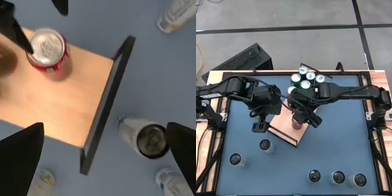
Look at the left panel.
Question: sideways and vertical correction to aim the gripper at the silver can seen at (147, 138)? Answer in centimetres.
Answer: Getting the TCP in line with the silver can seen at (147, 138) takes 7.9 cm right and 9.2 cm down.

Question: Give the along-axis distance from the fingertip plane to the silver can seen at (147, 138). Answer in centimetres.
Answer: Measured along the approach axis, the fingertips are short of the silver can seen at (147, 138) by 13.6 cm.

